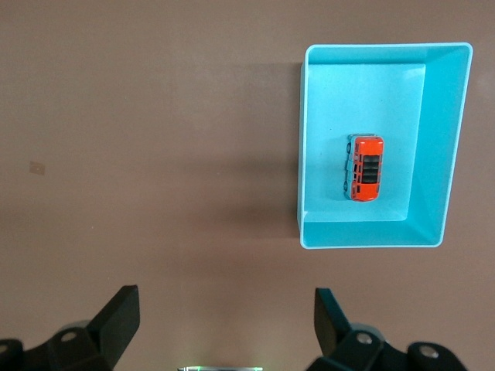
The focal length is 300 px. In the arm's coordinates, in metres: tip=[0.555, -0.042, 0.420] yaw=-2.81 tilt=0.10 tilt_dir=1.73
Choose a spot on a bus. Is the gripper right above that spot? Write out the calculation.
Bus: pixel (365, 168)
Where the gripper would land: (245, 170)
Error right in the picture ≈ 0.208 m
Error up in the picture ≈ 0.013 m
Picture right, in the arm's axes = (cos(yaw), sin(yaw)) = (cos(-2.81), sin(-2.81)) = (-0.946, -0.326)
Picture up, in the arm's axes = (-sin(yaw), cos(yaw)) = (0.326, -0.946)
Move = error right × picture right + error up × picture up = 0.208 × (-0.946, -0.326) + 0.013 × (0.326, -0.946) = (-0.193, -0.080) m
New position = tip + move = (0.555, -0.042) + (-0.193, -0.080) = (0.362, -0.122) m
Length of the move = √((-0.193)² + (-0.080)²) = 0.209 m
Lined up (within 0.02 m)? 0.209 ≥ 0.02, so no
